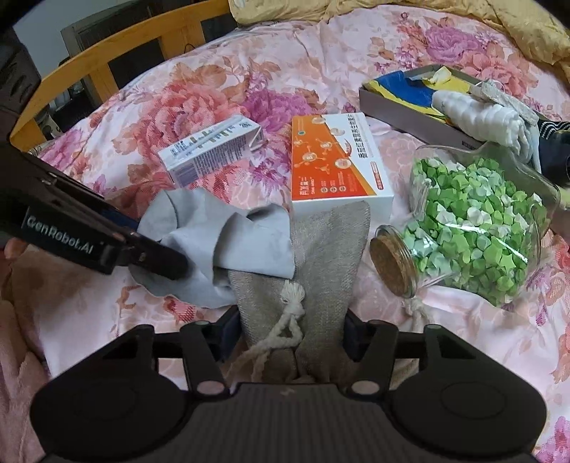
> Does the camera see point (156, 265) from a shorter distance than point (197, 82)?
yes
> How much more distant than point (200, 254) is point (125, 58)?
229 mm
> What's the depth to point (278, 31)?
431 mm
